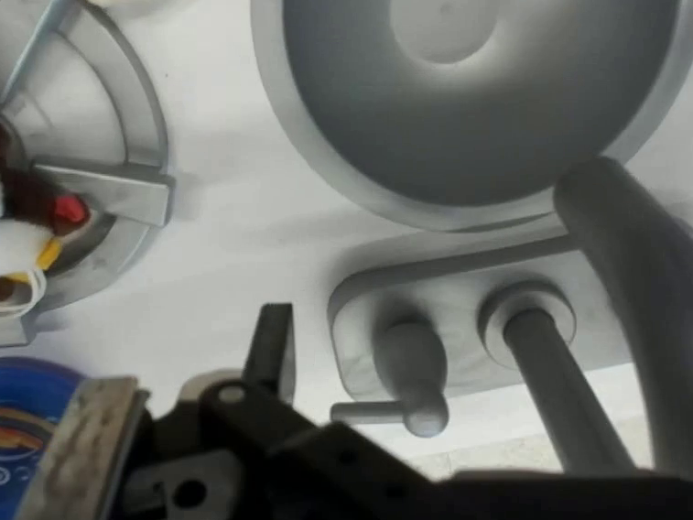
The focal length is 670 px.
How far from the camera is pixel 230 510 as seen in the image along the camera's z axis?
4.57 inches

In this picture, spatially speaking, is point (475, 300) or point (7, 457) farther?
point (475, 300)

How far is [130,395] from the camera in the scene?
0.114 meters

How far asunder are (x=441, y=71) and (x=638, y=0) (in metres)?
0.074

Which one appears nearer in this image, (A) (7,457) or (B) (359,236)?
(A) (7,457)

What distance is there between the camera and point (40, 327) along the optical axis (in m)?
0.270

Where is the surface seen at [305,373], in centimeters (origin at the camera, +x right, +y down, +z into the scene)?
(-1.7, 4.8, 28.5)

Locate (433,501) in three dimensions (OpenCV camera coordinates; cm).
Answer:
(1.1, 3.0, 8.4)

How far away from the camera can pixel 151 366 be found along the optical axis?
279mm

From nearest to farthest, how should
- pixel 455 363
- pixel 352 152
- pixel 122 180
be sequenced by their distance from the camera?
pixel 122 180, pixel 352 152, pixel 455 363

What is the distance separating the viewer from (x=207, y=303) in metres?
0.270

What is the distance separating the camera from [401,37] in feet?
0.806

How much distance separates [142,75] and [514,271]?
0.154 m

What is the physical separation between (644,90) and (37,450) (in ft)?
0.835

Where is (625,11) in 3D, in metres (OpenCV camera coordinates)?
(0.101, -0.090, 0.241)

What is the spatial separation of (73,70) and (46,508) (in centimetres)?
17.9

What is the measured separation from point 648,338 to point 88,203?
179 mm

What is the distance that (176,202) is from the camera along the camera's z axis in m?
0.254

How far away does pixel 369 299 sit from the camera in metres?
0.256

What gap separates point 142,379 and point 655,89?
9.17 inches

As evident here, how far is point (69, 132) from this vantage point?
0.238 metres

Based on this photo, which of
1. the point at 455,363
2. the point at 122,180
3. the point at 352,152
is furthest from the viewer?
the point at 455,363

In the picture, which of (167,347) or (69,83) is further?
(167,347)
